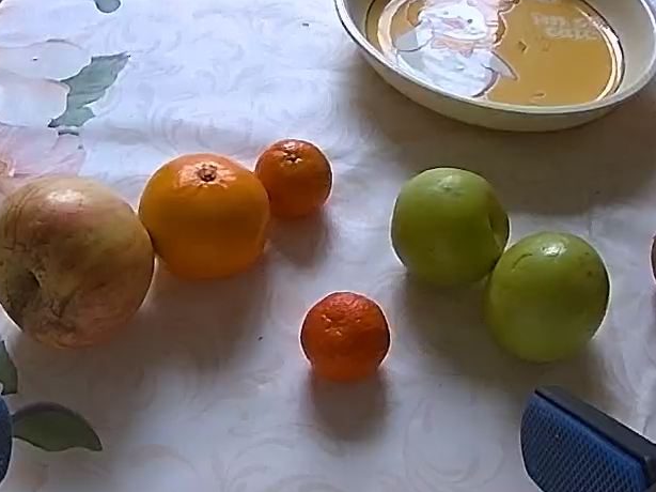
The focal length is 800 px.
To push the apple near 451,218 away from the orange near 201,204, which side of the apple near 451,218 does my hand go on, left or right, from the camera's view?

Left.

Suppose the apple near 451,218 leans over sideways onto the orange near 201,204. Which side of the apple near 451,218 should be propped, left or right, camera's view?

Left.

